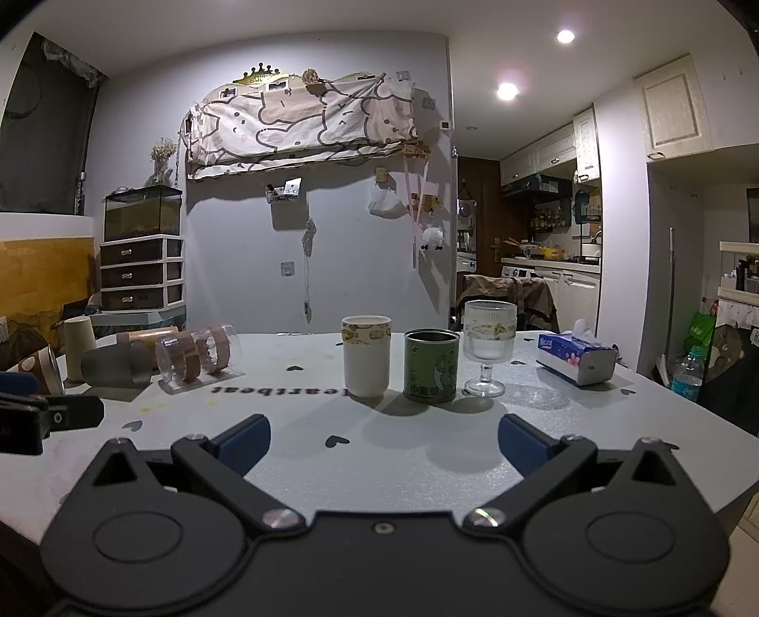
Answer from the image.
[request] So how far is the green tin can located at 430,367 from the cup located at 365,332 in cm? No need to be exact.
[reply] That's roughly 9 centimetres.
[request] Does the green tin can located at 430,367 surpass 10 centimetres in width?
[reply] no
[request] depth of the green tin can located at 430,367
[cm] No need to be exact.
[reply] The camera is 44 centimetres from the green tin can located at 430,367.
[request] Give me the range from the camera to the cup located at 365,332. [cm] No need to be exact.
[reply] I'd estimate 43 centimetres.
